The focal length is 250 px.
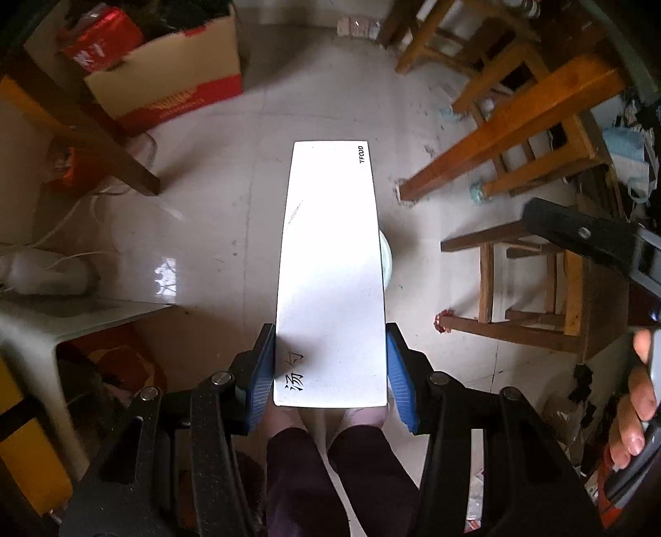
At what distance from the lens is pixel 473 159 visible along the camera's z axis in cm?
36.3

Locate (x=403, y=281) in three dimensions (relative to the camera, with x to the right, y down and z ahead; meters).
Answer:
(0.186, 0.040, 0.629)

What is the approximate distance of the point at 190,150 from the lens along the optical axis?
544mm

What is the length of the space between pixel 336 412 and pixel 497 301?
1.965ft

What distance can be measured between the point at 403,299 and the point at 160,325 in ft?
2.015

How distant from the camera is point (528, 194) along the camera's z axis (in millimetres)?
760

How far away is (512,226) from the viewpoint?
39.6 centimetres

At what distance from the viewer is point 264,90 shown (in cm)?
58.9

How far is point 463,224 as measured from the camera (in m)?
0.678

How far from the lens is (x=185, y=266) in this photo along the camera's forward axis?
1.744 ft

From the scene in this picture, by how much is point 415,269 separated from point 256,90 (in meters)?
0.680

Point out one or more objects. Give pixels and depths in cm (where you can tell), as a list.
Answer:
- white bucket (386, 258)
- white plastic stool (62, 318)
- long white box (330, 264): 11.7 cm

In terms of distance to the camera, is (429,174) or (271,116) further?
(271,116)

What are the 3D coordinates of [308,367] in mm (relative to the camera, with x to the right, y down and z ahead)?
(-9, 43, 101)

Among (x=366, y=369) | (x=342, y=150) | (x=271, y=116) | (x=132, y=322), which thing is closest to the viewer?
(x=366, y=369)

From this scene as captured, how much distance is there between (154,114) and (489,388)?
1349 millimetres

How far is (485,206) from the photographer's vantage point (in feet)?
2.307

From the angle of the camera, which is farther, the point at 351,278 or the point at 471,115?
the point at 471,115
